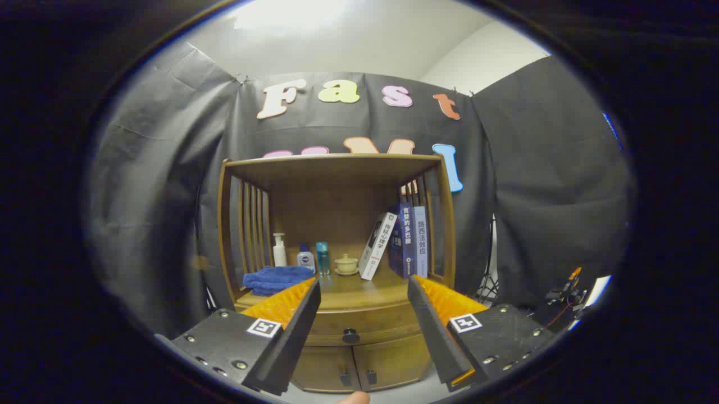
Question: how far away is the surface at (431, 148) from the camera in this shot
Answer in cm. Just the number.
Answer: 87.7

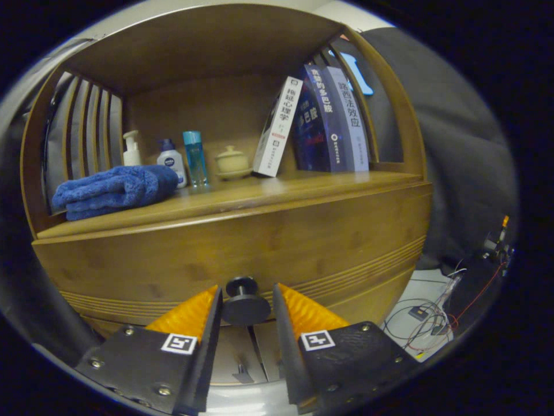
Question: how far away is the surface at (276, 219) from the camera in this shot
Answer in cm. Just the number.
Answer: 15.4

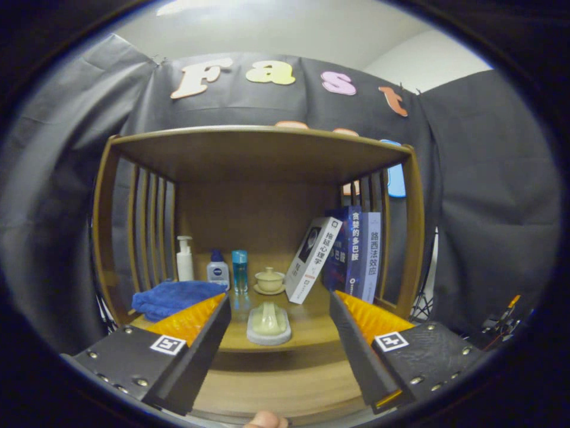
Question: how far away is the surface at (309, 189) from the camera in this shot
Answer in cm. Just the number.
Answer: 63.0

